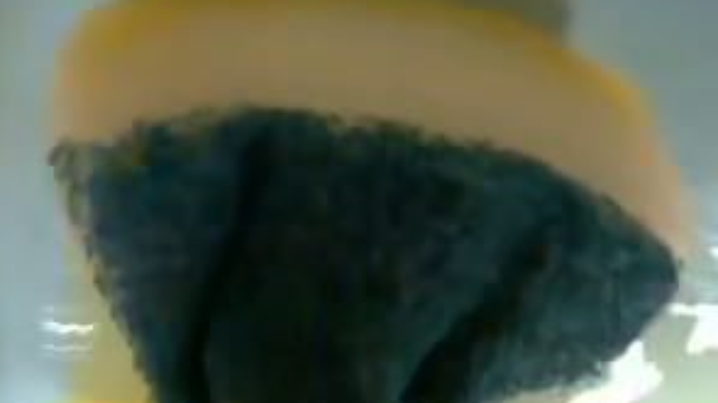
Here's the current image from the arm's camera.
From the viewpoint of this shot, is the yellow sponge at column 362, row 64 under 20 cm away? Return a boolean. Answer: True
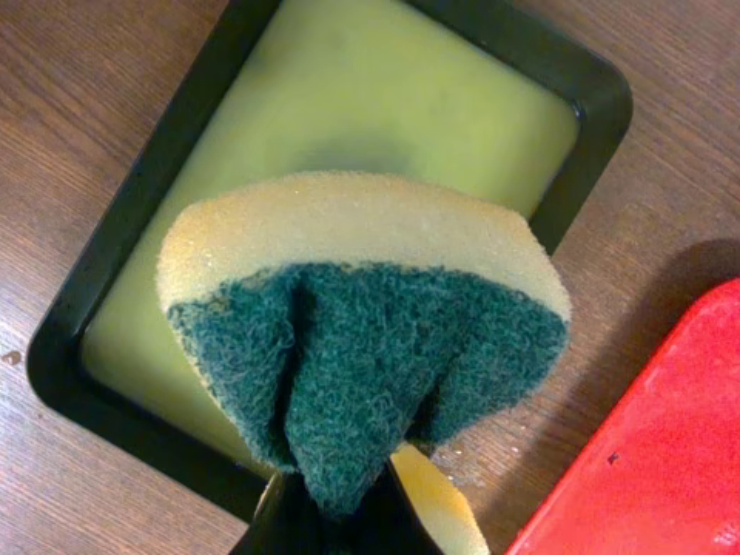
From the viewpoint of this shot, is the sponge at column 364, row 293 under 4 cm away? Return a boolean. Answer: False
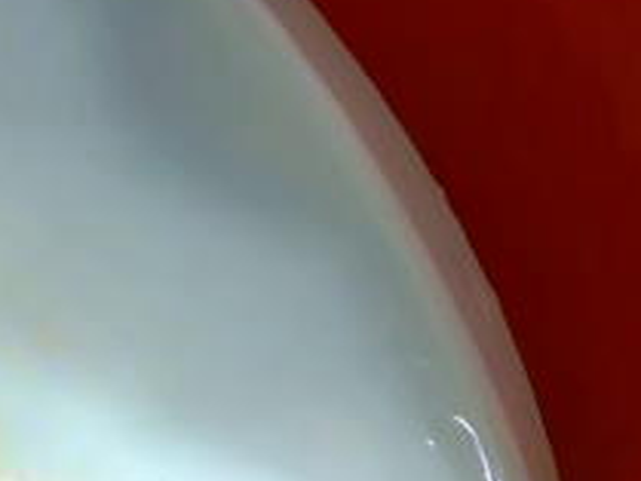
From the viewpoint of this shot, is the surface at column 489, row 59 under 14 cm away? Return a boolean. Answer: True
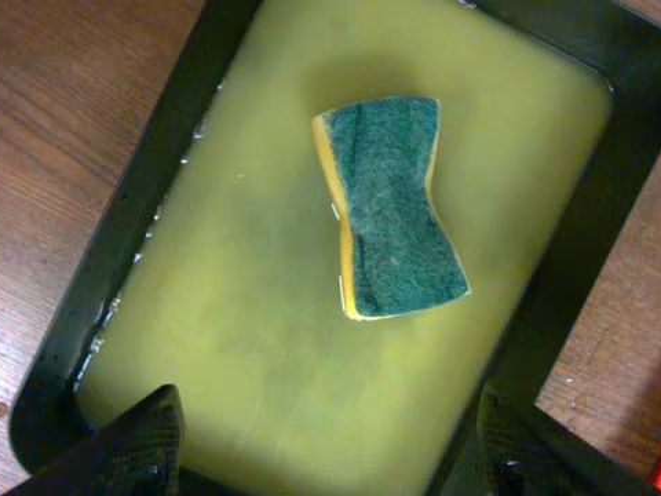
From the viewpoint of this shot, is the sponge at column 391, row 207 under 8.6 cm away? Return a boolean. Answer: False
